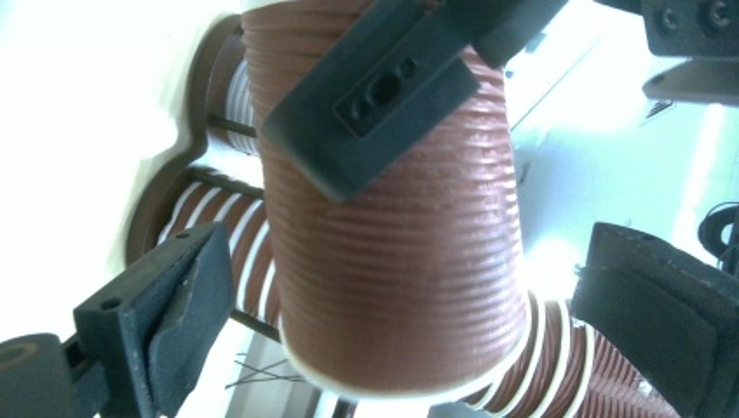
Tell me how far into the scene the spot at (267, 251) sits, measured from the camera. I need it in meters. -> 0.218
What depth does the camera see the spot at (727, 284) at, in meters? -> 0.075
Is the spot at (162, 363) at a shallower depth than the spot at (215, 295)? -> yes
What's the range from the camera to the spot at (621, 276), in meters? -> 0.093
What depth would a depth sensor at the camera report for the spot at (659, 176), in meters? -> 2.031
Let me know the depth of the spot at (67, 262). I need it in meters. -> 0.181
